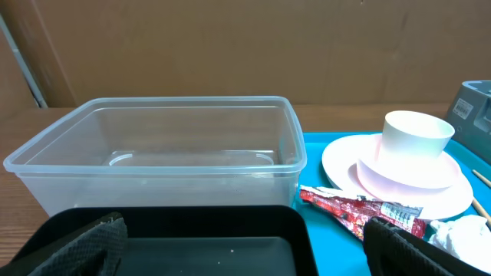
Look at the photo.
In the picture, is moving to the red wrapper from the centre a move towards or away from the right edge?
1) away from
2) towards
2) towards
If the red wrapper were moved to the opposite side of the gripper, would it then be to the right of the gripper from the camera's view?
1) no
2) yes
1) no
